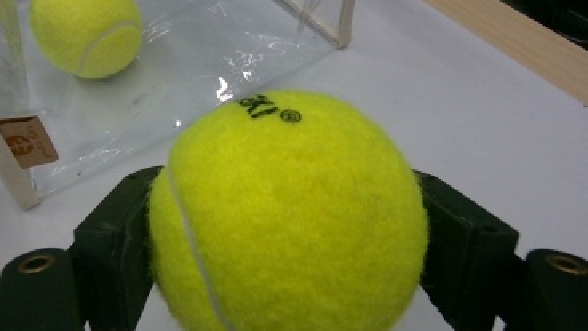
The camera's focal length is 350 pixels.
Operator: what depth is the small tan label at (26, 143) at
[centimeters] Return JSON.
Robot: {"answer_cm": 16.7}
